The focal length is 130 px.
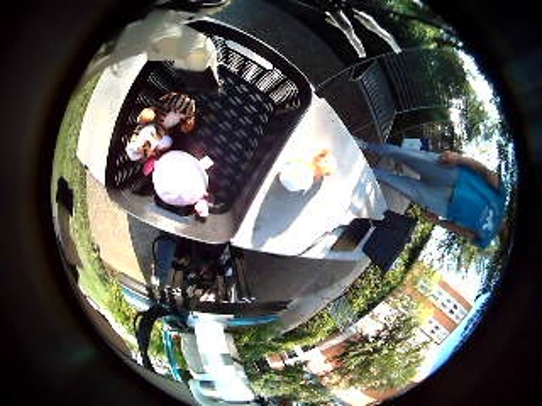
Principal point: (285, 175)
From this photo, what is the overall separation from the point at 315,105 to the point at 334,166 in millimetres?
209

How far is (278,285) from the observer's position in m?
1.460

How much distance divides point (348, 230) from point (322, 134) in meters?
0.565

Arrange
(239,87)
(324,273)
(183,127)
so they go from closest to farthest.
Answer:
1. (183,127)
2. (239,87)
3. (324,273)

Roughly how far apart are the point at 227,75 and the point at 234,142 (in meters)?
0.173

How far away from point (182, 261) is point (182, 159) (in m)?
0.329

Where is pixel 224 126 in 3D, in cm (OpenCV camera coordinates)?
(-14.0, -14.5, 27.1)

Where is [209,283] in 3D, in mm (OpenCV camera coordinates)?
(-341, 449, 441)

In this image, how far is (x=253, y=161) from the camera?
0.977 ft

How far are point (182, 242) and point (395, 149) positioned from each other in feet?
4.558

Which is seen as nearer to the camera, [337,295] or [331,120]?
[331,120]

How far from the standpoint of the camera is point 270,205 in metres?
0.412

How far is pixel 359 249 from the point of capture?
3.084 ft

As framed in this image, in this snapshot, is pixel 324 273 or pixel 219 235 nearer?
pixel 219 235

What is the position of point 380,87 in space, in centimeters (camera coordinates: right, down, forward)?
(63.2, -64.6, 54.7)

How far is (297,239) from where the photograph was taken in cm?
53.1

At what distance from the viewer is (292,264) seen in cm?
140.1

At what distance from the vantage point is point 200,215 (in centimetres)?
23.7

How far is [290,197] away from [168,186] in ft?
1.132

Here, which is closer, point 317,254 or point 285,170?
point 285,170

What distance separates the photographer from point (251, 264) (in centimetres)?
115.6

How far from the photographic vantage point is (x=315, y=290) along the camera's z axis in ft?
6.626

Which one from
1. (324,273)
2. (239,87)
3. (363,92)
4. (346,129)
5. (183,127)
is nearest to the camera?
(183,127)
